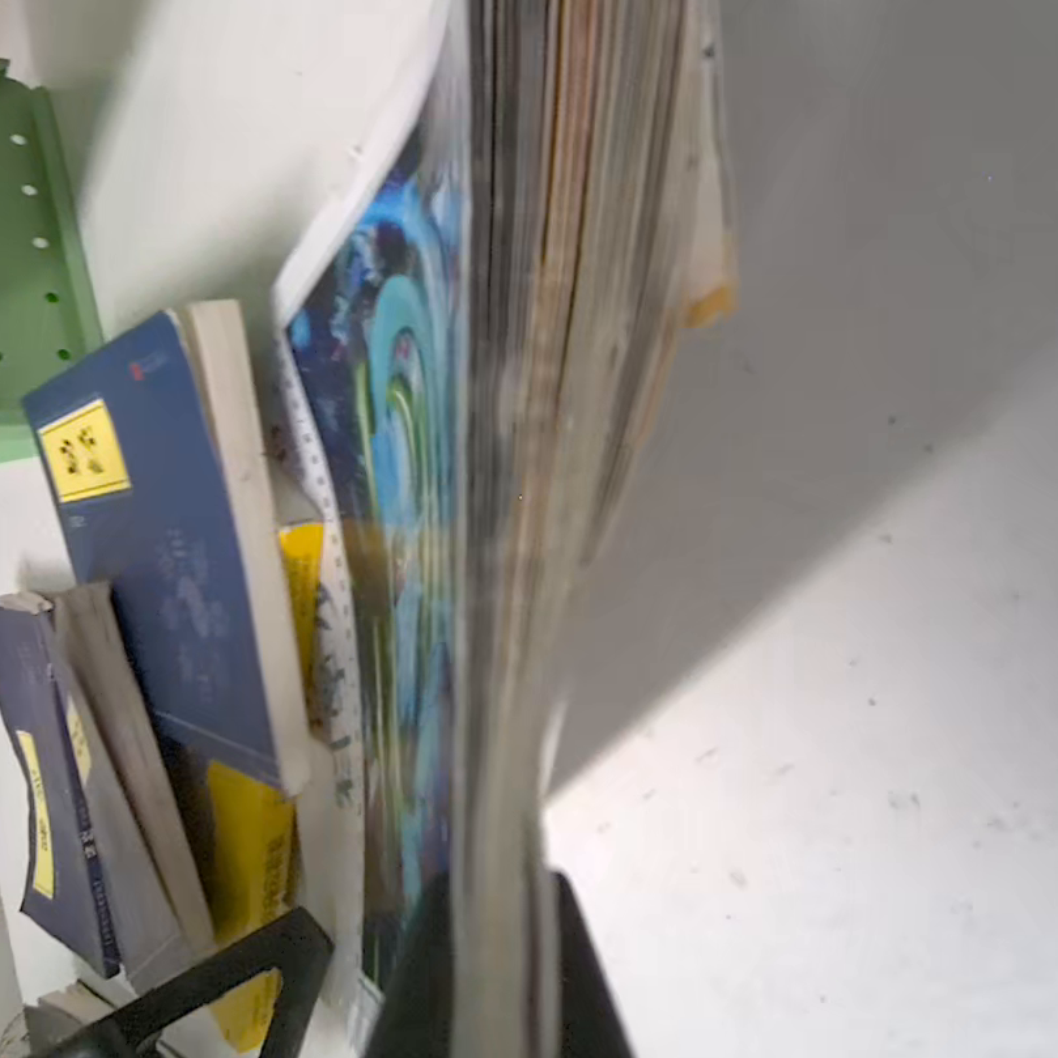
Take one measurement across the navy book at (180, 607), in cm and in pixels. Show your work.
Real span ≈ 13.2 cm
Endpoints: (127, 332), (209, 757)
Span in the image = √((209 - 127)² + (757 - 332)²) = 433 px
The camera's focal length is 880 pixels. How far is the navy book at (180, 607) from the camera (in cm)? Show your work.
Depth = focal length · real span / span in the image = 880 · 13.2 / 433 = 26.8 cm
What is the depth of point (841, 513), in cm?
14.8
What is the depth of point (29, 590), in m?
0.562
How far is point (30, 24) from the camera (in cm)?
48.2
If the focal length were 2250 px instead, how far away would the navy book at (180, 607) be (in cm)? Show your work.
Depth = focal length · real span / span in the image = 2250 · 13.2 / 433 = 68.6 cm
